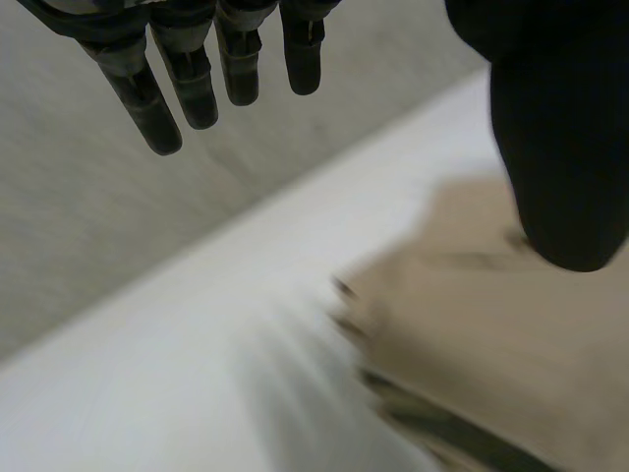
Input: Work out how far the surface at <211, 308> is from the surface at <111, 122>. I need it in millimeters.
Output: Somewhere around 329 millimeters.
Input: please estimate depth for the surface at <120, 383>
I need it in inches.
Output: 15.6 inches.
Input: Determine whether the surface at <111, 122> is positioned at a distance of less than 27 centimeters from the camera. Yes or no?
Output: no
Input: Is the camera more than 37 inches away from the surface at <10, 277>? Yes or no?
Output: no
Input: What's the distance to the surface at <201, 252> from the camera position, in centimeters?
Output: Estimated at 63.1 centimeters.
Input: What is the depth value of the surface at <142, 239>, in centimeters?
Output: It's 62.9 centimeters away.
